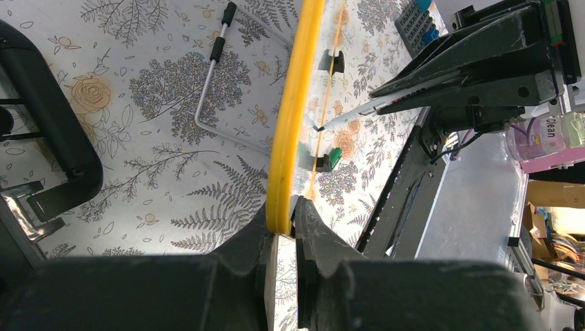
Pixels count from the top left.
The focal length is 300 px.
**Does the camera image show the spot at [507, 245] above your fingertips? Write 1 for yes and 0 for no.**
0

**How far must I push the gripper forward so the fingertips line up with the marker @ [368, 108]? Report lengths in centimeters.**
12.3 centimeters

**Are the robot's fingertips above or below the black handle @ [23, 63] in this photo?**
below

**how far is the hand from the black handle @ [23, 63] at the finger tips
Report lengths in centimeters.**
21.4 centimeters

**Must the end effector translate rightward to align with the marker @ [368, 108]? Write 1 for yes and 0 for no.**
1

